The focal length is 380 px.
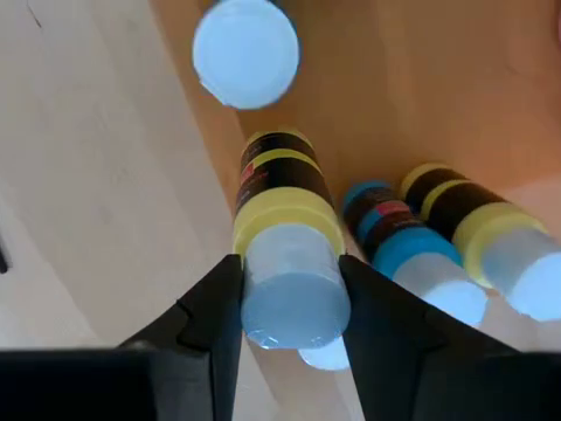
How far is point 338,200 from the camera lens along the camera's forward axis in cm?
22.1

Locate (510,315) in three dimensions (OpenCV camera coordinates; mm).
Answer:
(154, 70, 264)

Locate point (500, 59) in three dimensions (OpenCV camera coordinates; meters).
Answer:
(0.111, -0.077, 0.197)

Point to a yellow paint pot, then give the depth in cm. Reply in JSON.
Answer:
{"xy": [286, 253], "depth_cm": 9.2}

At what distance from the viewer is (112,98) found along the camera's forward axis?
191mm

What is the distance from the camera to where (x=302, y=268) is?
88 mm

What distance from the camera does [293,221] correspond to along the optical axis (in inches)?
4.08

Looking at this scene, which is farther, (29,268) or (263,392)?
(263,392)

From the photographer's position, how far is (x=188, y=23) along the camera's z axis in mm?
180

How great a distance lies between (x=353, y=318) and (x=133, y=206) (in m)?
0.163

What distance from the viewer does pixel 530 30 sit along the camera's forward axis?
193mm

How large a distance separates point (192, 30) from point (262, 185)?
0.108 m

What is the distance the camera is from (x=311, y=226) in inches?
4.10

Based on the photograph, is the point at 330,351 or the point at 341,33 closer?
the point at 330,351

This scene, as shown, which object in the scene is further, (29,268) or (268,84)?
(29,268)

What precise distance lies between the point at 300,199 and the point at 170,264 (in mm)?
145

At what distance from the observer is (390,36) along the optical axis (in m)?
0.190

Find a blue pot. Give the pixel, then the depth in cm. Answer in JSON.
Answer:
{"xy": [399, 253], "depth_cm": 15.0}

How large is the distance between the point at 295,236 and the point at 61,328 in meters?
0.220
